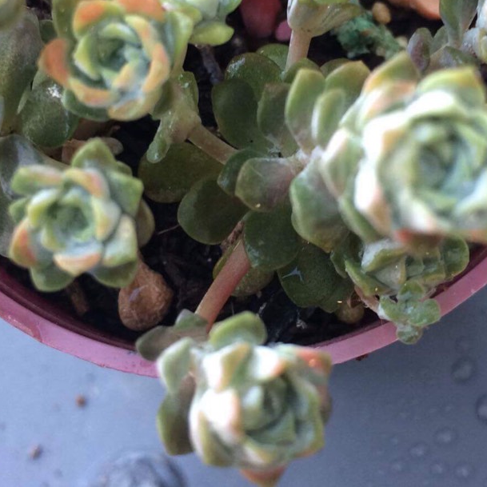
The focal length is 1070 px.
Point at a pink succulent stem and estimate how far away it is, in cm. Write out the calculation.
Position in the image: (224, 285)
Edges: (207, 328), (244, 245)
Size in pixels = sqrt((244 - 207)^2 + (328 - 245)^2) = 91 px
True size ≈ 1.3 cm
Depth = focal length * true size / size in pixels = 1070 * 1.3 / 91 = 15.3 cm
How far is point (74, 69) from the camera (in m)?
0.126
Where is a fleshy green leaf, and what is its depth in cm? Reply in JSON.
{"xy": [316, 209], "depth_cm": 12.6}
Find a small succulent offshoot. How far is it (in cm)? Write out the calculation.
Position in the image: (77, 219)
Edges: (37, 288), (113, 157)
Size in pixels = sqrt((113 - 37)^2 + (288 - 157)^2) = 151 px
True size ≈ 1.7 cm
Depth = focal length * true size / size in pixels = 1070 * 1.7 / 151 = 12.0 cm
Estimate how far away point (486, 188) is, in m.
0.103
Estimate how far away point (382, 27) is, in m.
0.202
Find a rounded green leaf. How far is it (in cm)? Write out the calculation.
Position in the image: (177, 173)
Edges: (145, 185), (213, 158)
Size in pixels = sqrt((213 - 145)^2 + (185 - 158)^2) = 73 px
True size ≈ 1.1 cm
Depth = focal length * true size / size in pixels = 1070 * 1.1 / 73 = 16.1 cm
